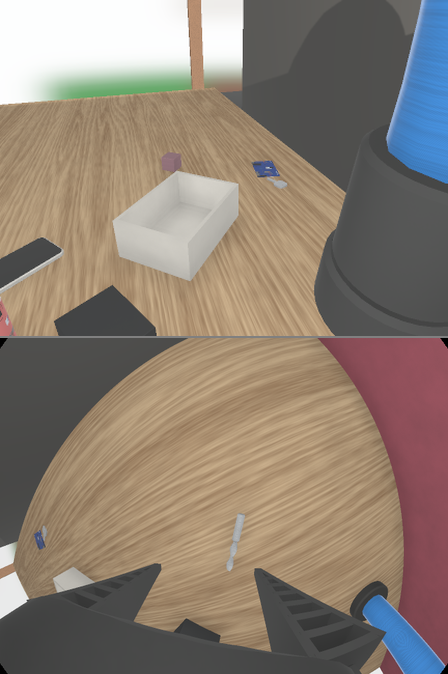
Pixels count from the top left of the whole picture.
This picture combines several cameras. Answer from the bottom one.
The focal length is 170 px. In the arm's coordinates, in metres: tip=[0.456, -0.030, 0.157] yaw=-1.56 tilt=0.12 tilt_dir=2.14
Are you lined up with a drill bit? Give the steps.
Drill bit: pixel (235, 539)
Where the gripper would land: (225, 523)
Error right in the image ≈ 0.014 m
Error up in the image ≈ -0.018 m
Image right, in the arm's axes = (cos(yaw), sin(yaw)) = (cos(-1.56), sin(-1.56)) = (0.011, -1.000)
Image up, in the arm's axes = (-sin(yaw), cos(yaw)) = (1.000, 0.011)
Move = error right · image right + error up · image up = 0.014 · (0.011, -1.000) + (-0.018) · (1.000, 0.011) = (-0.018, -0.014) m
Target = tip + move = (0.456, -0.030) + (-0.018, -0.014) = (0.438, -0.044) m
Length of the move = √((-0.018)² + (-0.014)²) = 0.023 m
Lined up (within 0.02 m)? 0.023 ≥ 0.02, so no
